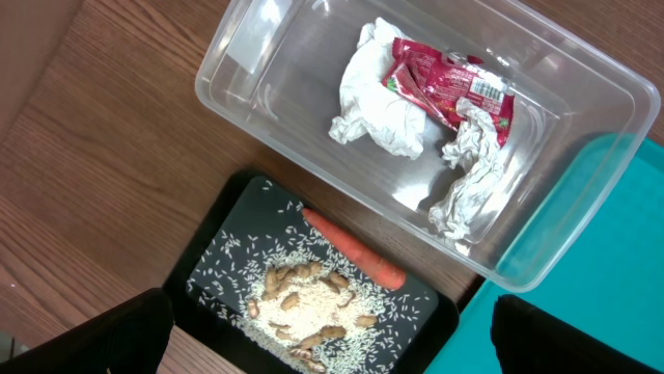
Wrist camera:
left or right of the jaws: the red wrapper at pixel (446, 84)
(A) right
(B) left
A

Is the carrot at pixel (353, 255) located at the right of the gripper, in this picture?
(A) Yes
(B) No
A

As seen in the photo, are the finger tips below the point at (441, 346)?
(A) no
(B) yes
A

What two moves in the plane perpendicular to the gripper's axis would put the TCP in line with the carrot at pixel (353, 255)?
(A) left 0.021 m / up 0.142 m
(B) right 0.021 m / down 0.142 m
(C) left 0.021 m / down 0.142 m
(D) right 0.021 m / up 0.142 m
B

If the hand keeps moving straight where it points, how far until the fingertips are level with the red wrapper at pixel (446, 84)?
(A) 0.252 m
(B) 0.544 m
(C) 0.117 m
A

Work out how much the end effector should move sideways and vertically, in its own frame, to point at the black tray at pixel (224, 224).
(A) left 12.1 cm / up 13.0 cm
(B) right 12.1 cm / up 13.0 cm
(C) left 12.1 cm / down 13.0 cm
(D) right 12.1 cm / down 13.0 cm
C

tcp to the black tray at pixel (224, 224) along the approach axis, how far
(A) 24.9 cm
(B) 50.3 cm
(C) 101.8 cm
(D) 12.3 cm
A

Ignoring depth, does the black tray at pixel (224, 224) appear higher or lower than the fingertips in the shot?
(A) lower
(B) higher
B

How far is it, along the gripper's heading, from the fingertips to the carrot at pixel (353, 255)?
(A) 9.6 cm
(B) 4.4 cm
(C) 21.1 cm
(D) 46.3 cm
C

